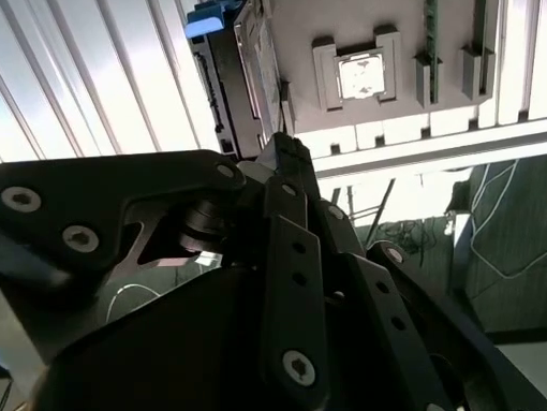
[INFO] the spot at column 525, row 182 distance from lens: 54.3in
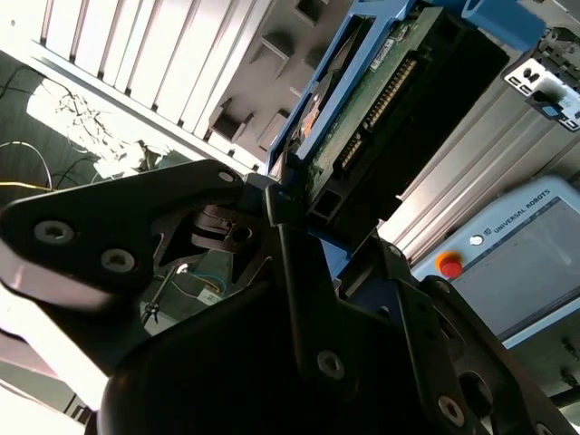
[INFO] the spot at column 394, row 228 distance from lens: 21.3in
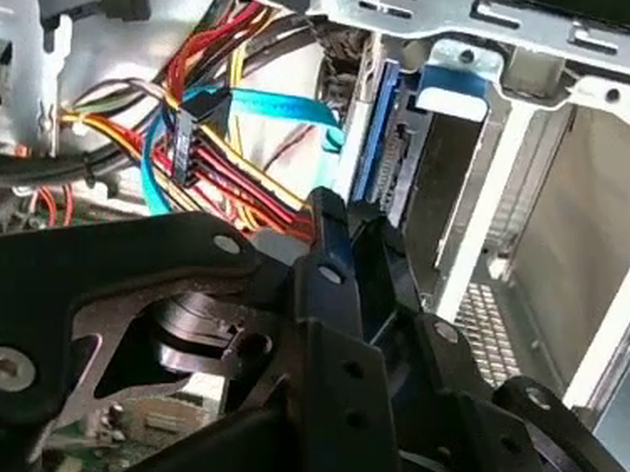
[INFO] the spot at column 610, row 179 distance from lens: 9.7in
